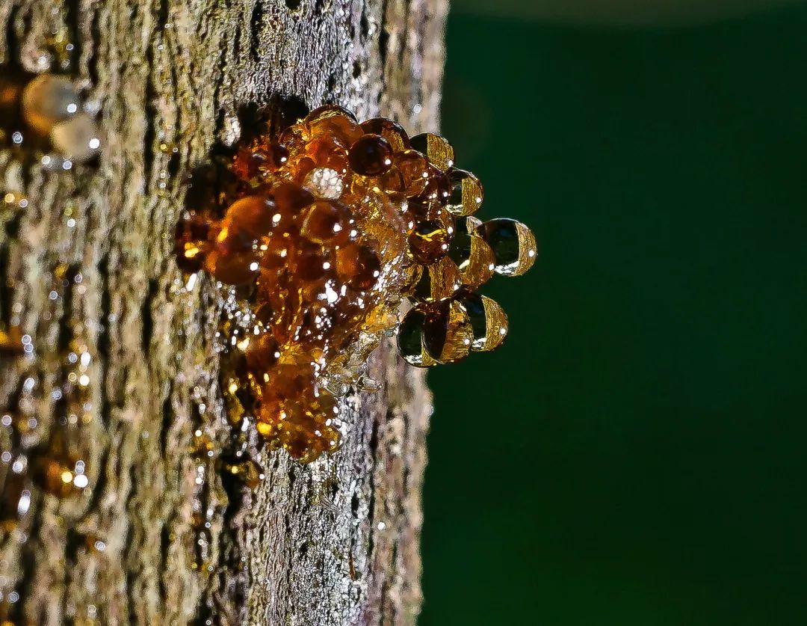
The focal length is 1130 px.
Test: the amber resin blob at (342, 265) width greater than 3.9 centimetres? Reply YES or NO.
NO
How far off is the amber resin blob at (342, 265) from whoever took this picture in cm? Number only.
6.8
Estimate the distance from the camera to the golden resin droplet at (447, 332). Report lengths in cm. Number only.
7.6
